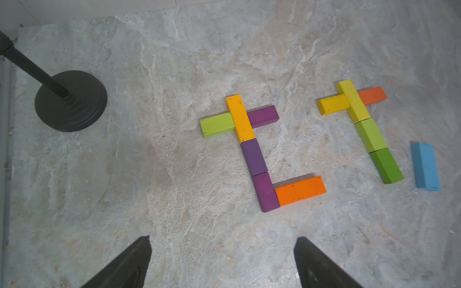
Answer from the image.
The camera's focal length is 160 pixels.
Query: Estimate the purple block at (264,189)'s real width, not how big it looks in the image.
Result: 3 cm
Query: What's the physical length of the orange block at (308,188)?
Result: 8 cm
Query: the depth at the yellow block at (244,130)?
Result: 29 cm
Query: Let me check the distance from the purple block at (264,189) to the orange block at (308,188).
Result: 8 cm
